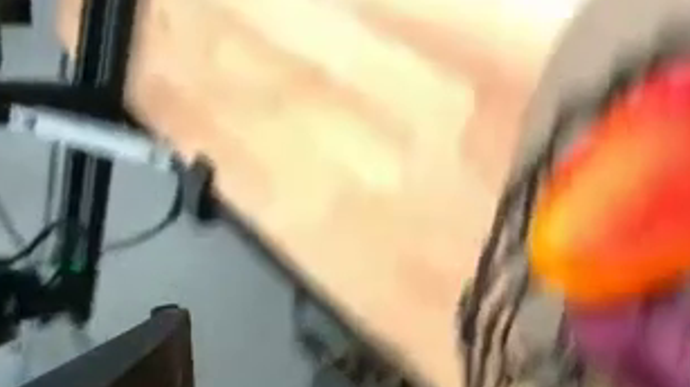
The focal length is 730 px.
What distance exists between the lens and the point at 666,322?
0.236m

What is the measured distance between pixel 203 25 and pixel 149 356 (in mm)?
578

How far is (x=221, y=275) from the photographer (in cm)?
218.5

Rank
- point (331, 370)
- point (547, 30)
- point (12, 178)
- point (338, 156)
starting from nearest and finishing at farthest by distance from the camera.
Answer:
1. point (547, 30)
2. point (331, 370)
3. point (338, 156)
4. point (12, 178)

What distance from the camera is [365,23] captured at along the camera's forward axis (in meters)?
0.491

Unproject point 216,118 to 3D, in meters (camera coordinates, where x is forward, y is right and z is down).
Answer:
(0.636, -0.109, -0.064)

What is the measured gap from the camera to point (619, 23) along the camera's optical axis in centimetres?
35.8

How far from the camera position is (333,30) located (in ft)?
1.688

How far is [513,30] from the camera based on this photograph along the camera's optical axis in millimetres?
405

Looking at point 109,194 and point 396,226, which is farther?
point 109,194

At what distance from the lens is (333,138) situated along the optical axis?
526 mm

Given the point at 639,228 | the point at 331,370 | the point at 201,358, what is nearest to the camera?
the point at 639,228

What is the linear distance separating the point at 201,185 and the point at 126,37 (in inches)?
7.37

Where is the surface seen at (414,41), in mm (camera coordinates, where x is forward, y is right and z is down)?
(460, 45, -95)

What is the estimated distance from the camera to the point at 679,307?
0.233m

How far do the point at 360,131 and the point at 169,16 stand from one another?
0.266 meters

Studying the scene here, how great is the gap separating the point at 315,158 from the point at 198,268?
180.8 cm

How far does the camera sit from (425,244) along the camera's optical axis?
1.540 feet

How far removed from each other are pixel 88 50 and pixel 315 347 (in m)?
0.428

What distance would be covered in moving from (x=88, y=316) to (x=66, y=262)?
7.0cm

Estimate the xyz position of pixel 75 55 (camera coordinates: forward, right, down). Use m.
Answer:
(0.771, -0.276, -0.142)

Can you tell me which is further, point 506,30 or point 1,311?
point 1,311
